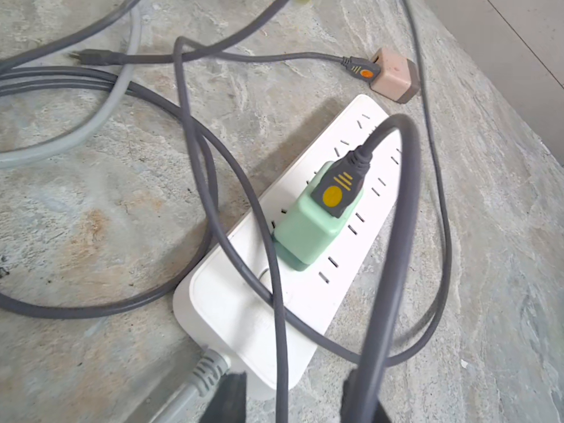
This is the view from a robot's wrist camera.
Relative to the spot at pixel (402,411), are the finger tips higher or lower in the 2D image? higher
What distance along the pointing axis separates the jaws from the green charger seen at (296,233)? 9.9 centimetres
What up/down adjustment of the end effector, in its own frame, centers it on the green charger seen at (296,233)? down: 3.0 centimetres
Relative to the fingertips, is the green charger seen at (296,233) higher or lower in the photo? higher
